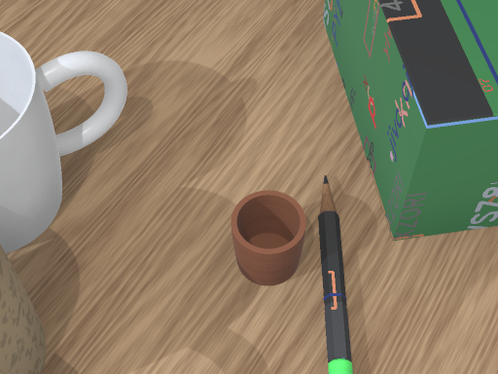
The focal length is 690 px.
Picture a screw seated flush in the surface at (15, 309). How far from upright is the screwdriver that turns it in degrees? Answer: ~89 deg
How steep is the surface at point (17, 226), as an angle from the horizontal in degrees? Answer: ~81 deg
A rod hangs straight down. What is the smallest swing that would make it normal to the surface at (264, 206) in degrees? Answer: ~89 deg
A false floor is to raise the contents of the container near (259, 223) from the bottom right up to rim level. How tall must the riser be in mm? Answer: ~28mm
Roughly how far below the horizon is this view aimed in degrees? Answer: ~55 deg
